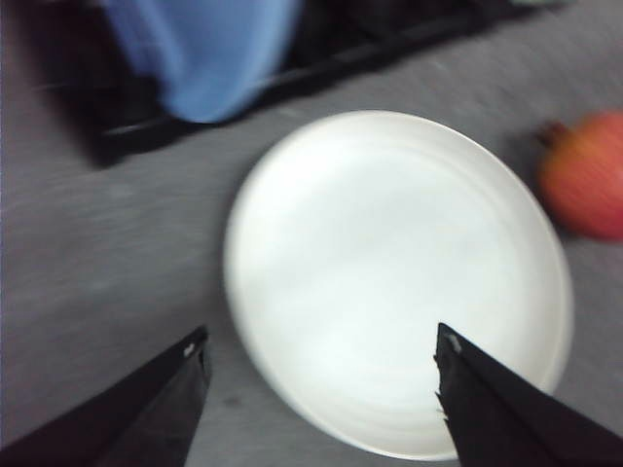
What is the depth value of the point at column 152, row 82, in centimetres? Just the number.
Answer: 25.5
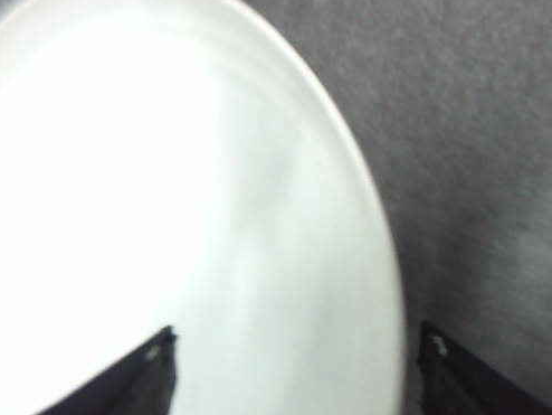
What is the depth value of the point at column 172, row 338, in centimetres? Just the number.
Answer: 12.4
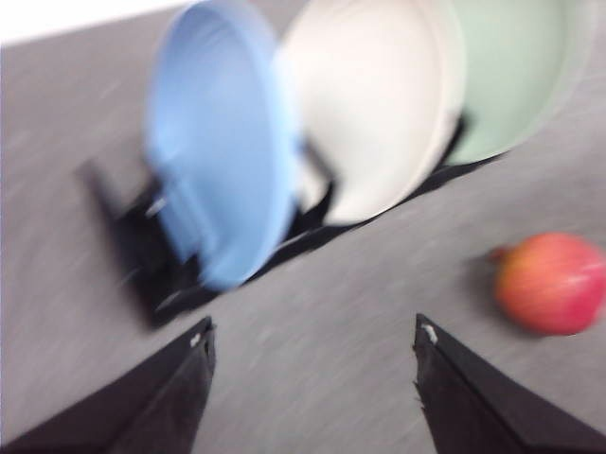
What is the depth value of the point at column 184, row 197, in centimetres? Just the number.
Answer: 37.5
